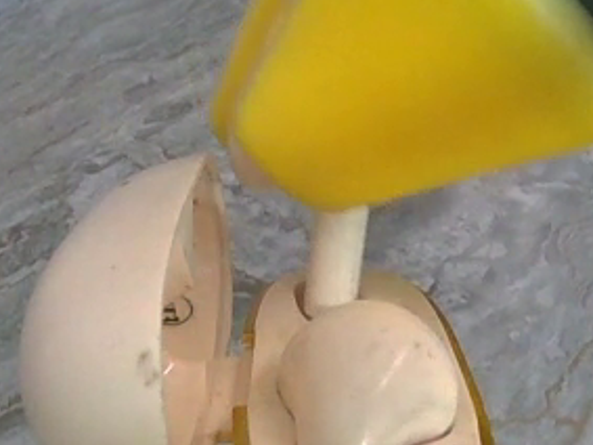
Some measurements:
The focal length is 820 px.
- What's the depth to the spot at column 110, row 320 (cm)? No need to be exact.
- approximately 7 cm
- Quick one: depth of the spot at column 183, row 11 (cm)? No need to be exact.
- approximately 64 cm
- how far the spot at column 68, row 347 from the spot at column 15, row 202
In cm, please. No need to be exact.
- approximately 42 cm
- When you look at this picture and think about how far things are from the camera, which would you say is nearer, the spot at column 200, row 78 or the spot at column 15, row 202?
- the spot at column 15, row 202
- From where this photo was taken, how far away is the spot at column 374, row 162 (cm)? No need to be exact.
- approximately 6 cm
